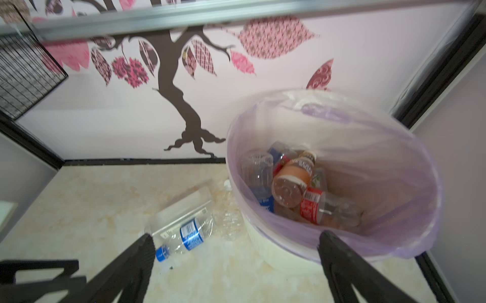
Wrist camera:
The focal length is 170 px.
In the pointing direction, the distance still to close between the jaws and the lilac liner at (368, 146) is 7.6 inches.
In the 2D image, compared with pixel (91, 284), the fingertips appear higher.
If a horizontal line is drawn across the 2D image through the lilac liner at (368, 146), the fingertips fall below it.
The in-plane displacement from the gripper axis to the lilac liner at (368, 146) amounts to 9.1 inches right and 1.9 inches down.
